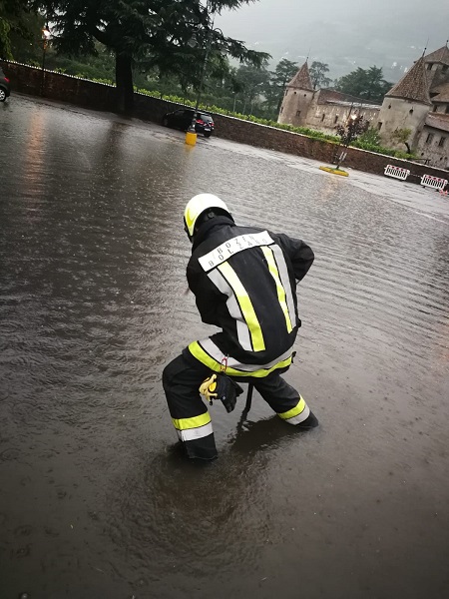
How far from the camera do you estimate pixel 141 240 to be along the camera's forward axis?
5969 mm

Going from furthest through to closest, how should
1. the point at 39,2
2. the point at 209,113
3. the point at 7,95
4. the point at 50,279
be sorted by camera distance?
the point at 209,113, the point at 39,2, the point at 7,95, the point at 50,279

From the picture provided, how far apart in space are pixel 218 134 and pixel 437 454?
32433 millimetres

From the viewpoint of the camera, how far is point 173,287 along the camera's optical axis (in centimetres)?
476

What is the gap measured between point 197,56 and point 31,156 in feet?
73.5

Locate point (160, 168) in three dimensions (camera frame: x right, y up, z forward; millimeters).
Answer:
(-1865, 3802, 11953)

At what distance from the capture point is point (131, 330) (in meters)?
3.67

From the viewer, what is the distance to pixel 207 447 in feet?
8.04

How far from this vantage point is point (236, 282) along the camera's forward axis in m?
2.29

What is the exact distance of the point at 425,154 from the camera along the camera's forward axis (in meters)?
55.8

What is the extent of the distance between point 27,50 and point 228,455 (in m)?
54.2

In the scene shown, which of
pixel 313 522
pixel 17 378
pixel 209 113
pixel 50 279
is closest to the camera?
pixel 313 522

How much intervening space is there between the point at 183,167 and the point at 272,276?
11461mm

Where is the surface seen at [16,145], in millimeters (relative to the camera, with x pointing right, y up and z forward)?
(-4913, 3641, 9742)

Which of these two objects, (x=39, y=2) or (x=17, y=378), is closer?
(x=17, y=378)

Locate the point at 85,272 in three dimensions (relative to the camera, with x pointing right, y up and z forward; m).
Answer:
(-1.54, 0.30, 4.55)

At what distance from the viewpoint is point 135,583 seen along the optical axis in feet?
5.76

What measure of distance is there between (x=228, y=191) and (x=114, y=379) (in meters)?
8.41

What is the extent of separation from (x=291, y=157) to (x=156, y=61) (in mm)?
11316

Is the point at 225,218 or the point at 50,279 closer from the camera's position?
the point at 225,218

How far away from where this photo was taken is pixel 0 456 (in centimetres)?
219

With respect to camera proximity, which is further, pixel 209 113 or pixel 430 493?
pixel 209 113

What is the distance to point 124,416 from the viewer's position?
267 centimetres
